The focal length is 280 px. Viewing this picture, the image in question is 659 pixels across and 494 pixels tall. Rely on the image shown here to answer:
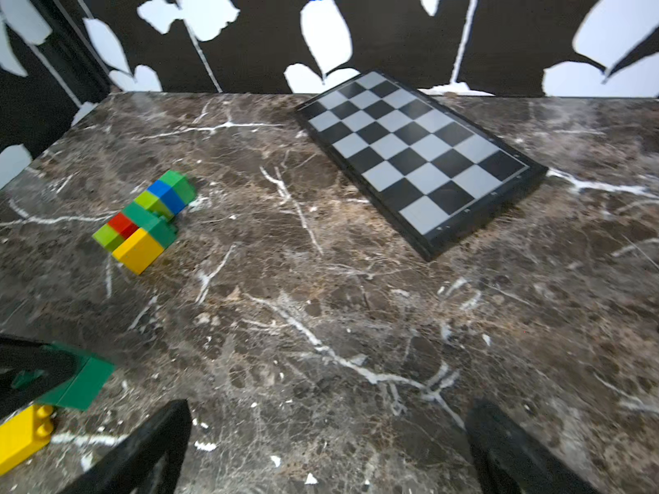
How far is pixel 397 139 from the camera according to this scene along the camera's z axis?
32.5 centimetres

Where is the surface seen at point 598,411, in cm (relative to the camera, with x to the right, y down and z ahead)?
(18.2, 10.4, 18.9)

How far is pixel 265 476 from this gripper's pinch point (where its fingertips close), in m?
0.150

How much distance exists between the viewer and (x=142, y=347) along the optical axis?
0.264 meters

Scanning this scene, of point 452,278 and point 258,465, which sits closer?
point 258,465

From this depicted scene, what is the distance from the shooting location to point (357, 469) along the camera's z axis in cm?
19.0

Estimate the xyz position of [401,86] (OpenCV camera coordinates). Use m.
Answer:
(0.097, -0.202, 0.383)

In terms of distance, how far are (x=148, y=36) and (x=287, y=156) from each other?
0.401 m

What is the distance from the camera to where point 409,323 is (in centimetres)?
24.0

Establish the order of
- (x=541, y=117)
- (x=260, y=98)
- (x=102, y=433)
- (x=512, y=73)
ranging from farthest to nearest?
1. (x=260, y=98)
2. (x=512, y=73)
3. (x=541, y=117)
4. (x=102, y=433)

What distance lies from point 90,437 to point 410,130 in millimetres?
418

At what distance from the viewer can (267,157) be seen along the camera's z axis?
0.395 meters

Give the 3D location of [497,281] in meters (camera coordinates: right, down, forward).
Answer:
(0.148, 0.028, 0.248)

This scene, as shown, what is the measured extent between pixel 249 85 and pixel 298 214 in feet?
1.140

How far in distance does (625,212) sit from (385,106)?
0.871ft

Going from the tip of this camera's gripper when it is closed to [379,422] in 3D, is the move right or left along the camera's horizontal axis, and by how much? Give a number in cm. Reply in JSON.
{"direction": "right", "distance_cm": 3.8}

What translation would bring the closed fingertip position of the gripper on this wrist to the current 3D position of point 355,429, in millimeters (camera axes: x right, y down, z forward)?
(20, 73, 109)

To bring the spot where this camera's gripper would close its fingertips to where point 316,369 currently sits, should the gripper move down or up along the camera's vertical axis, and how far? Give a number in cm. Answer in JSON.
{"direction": "down", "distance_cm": 4.2}

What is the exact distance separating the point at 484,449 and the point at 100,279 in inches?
15.54

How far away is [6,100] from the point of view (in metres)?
0.503

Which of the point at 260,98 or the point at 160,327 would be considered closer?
the point at 160,327

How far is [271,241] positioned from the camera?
31.2 centimetres

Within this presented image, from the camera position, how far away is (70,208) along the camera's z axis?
403mm

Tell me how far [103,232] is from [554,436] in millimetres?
450

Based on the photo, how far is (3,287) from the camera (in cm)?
33.6

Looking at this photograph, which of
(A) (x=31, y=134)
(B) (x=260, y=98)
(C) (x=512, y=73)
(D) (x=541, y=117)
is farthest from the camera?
(A) (x=31, y=134)

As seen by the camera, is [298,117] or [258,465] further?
[298,117]
